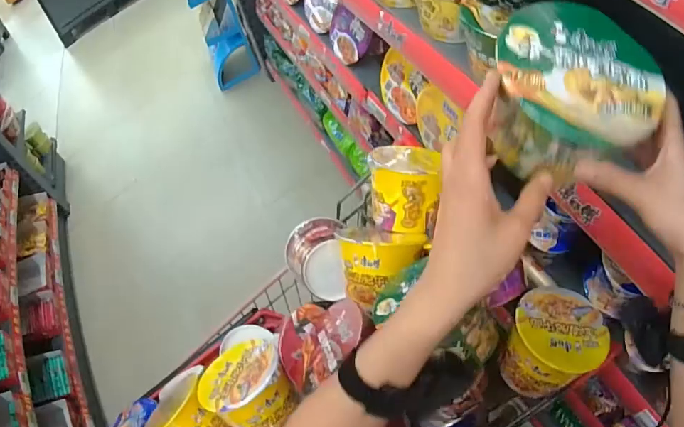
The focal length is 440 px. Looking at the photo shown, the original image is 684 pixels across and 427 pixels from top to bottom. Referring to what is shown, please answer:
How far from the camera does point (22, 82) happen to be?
2.338 m

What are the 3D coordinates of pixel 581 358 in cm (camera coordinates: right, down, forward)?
(27.5, 18.0, 44.3)

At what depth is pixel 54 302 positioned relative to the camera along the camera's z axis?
4.860 ft

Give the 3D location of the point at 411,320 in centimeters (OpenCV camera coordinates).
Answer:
(4.4, 7.1, 28.1)

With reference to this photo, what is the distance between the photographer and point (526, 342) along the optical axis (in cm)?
46.6

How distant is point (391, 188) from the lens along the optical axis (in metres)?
0.624

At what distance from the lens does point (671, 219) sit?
246 mm

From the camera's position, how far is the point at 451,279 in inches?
10.66

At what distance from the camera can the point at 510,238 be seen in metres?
0.266

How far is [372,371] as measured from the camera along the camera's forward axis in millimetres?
299

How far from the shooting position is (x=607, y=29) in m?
0.275
